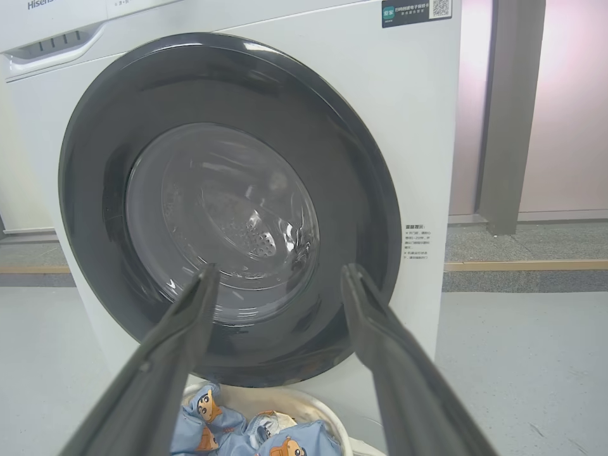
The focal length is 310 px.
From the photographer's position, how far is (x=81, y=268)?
475 millimetres

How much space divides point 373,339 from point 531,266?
1217 millimetres

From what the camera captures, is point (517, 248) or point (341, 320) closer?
point (341, 320)

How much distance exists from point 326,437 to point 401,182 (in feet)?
1.169

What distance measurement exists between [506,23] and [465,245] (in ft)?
2.625

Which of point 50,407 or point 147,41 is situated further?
point 50,407

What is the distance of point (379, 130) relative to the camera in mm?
366

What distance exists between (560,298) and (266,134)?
1150 millimetres

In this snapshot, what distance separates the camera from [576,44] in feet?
3.663

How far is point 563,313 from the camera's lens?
968 millimetres

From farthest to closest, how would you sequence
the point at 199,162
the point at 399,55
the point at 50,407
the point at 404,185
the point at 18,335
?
the point at 18,335 > the point at 50,407 > the point at 199,162 > the point at 404,185 > the point at 399,55

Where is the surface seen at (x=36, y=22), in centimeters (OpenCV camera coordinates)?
(-36.3, -28.0, 38.0)

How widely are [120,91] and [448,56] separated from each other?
14.85 inches

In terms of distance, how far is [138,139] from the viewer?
402 millimetres

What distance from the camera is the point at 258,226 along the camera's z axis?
1.562 ft

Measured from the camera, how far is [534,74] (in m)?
1.086

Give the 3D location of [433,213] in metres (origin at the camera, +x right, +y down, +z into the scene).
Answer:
(0.157, -0.017, 0.392)

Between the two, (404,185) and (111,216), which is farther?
(111,216)

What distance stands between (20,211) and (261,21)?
1953 mm

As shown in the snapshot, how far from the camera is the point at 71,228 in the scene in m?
0.445

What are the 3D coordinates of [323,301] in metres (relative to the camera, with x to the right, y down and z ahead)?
(0.026, 0.100, 0.429)

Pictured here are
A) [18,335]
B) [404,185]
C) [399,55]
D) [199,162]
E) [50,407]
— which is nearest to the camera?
[399,55]

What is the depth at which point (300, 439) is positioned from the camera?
0.417 m
